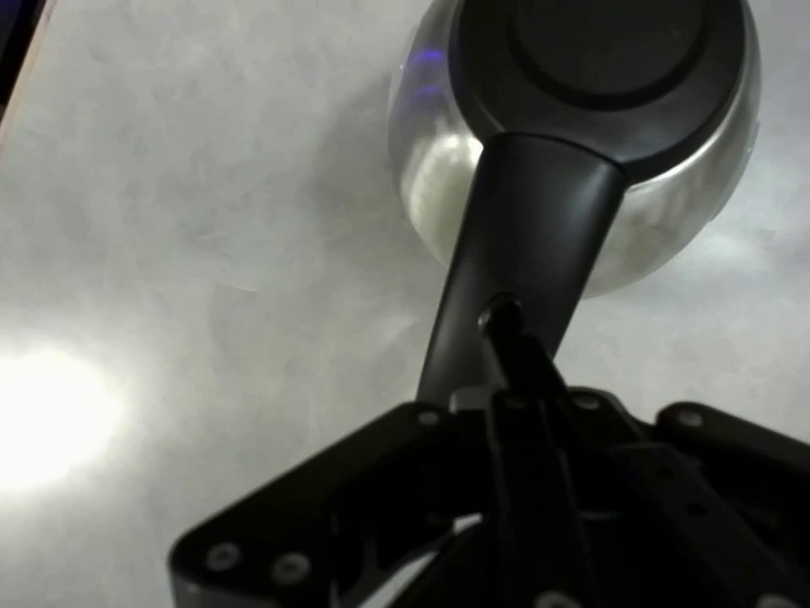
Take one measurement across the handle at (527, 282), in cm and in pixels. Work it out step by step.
True span: about 3.9 cm
Edge pixels: (452, 259), (579, 298)
Span in the image = sqrt((579 - 452)^2 + (298 - 259)^2) = 133 px
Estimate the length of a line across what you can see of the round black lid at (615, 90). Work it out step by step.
True span: about 8.0 cm
Edge pixels: (454, 90), (735, 90)
Span in the image = 735 - 454 = 281 px
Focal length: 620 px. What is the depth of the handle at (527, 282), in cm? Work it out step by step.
Distance from the camera = focal length * true span / span in the image = 620 * 3.9 / 133 = 18.2 cm
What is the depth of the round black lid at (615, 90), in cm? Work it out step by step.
Distance from the camera = focal length * true span / span in the image = 620 * 8.0 / 281 = 17.7 cm
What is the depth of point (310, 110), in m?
0.410
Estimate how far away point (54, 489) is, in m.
0.457
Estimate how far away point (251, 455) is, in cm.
43.4
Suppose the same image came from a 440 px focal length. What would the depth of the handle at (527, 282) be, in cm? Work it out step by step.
Distance from the camera = focal length * true span / span in the image = 440 * 3.9 / 133 = 12.9 cm
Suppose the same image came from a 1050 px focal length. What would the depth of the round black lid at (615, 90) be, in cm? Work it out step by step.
Distance from the camera = focal length * true span / span in the image = 1050 * 8.0 / 281 = 29.9 cm
